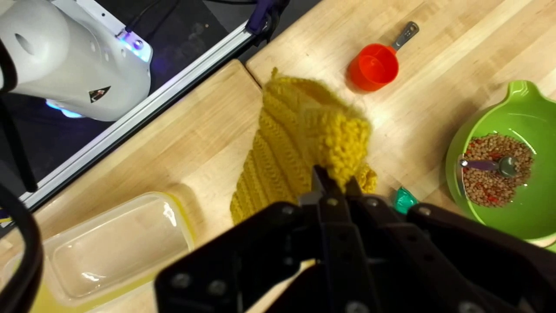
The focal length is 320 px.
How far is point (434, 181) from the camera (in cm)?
49.8
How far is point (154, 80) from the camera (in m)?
0.56
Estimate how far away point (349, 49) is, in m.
0.49
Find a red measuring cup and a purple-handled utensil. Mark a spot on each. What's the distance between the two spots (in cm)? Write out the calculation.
Red measuring cup: at (375, 67), depth ≈ 48.9 cm
Purple-handled utensil: at (480, 164), depth ≈ 46.8 cm
Offset in the image plane ≈ 21.0 cm
Depth offset = 48.9 - 46.8 = 2.1 cm
Straight-line distance = √(offset in the image plane² + depth offset²) = √(21.0² + 2.1²) = 21.1 cm
